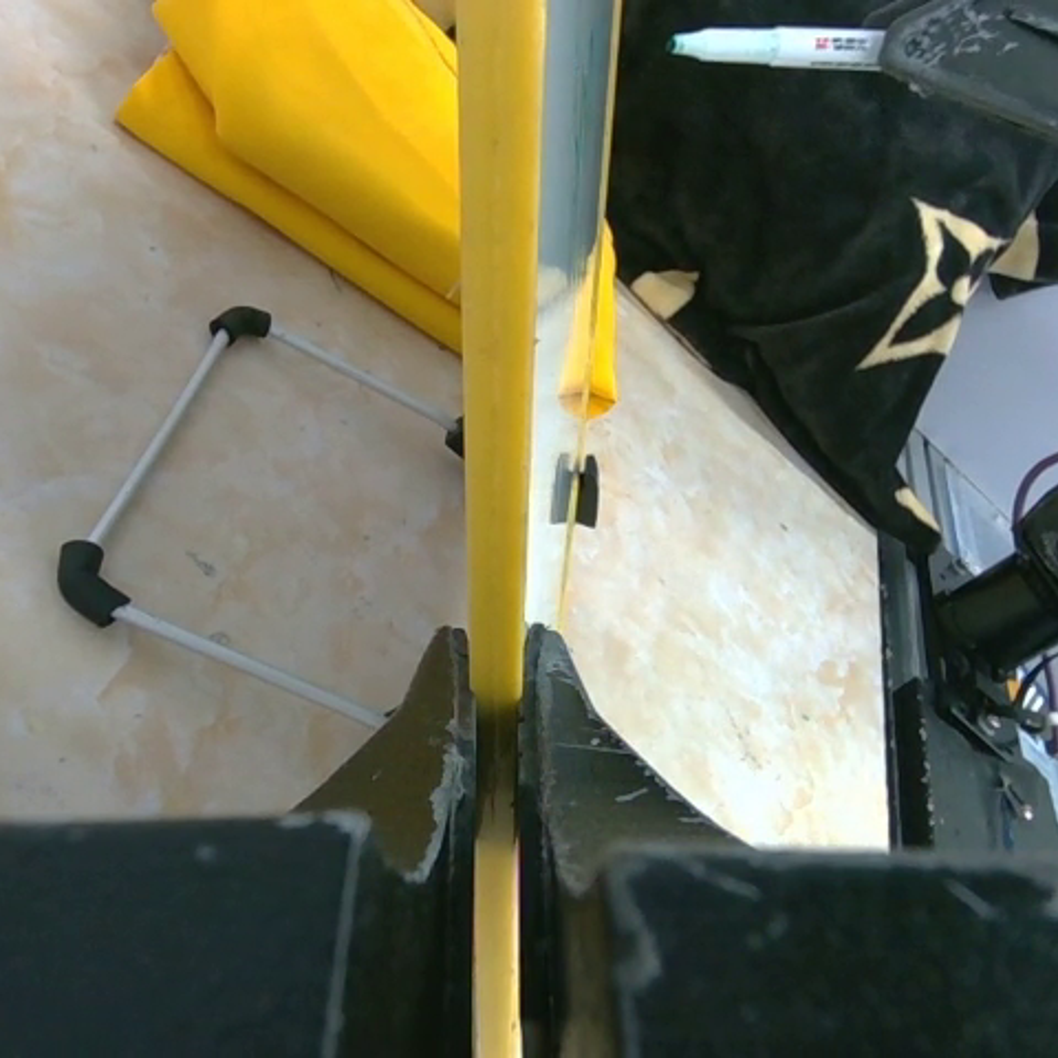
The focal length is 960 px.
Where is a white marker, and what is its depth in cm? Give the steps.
Location: (792, 45)
Endpoints: (673, 41), (878, 50)
Size in the image = √((878 - 673)² + (50 - 41)²) = 205 px
Real size ≈ 5.8 cm
Depth = focal length × real size / size in the image = 960 × 5.8 / 205 = 27.2 cm
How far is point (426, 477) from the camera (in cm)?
38.9
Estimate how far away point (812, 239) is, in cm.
60.2
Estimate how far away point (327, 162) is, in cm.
40.6
